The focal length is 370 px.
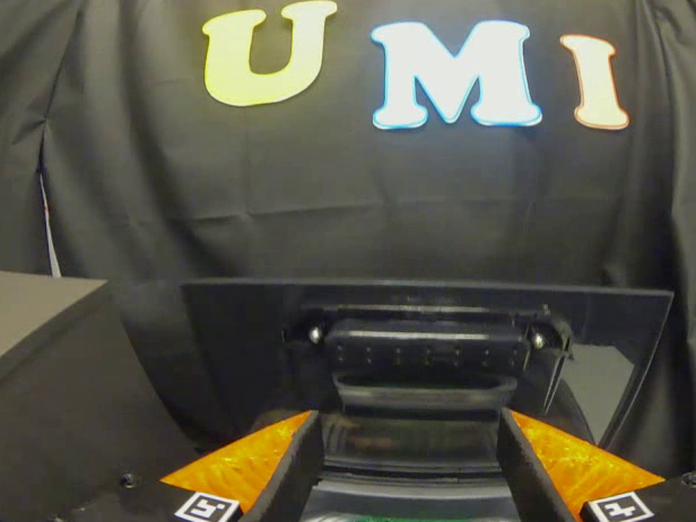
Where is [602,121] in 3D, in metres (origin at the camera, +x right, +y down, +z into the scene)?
(0.574, -0.392, 0.657)

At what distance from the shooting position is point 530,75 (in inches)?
25.84

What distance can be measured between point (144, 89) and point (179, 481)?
3.221ft

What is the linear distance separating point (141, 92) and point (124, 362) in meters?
0.804

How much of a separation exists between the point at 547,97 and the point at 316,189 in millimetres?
571

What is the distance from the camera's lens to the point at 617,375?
22.3cm

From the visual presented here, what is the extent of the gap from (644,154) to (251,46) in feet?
3.291

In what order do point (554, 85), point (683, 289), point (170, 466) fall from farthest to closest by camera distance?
point (554, 85), point (683, 289), point (170, 466)

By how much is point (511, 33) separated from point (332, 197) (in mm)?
606

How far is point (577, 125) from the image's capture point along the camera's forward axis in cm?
67.3

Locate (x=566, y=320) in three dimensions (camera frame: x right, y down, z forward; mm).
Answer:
(142, 45, 210)

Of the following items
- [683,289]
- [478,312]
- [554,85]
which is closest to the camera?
[478,312]

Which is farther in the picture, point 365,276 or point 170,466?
point 365,276

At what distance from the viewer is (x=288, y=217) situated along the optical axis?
816 mm

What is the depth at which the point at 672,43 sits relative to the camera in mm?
505

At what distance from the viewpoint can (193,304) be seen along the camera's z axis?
0.268m

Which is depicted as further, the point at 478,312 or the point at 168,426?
the point at 168,426

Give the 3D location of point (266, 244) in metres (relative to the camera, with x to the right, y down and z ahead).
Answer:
(-0.190, -0.043, 0.837)

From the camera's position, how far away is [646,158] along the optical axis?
64.8 centimetres

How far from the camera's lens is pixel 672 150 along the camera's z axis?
0.574 metres

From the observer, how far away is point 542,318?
0.210 m

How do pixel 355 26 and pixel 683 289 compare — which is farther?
pixel 355 26

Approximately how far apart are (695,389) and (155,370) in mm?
1395
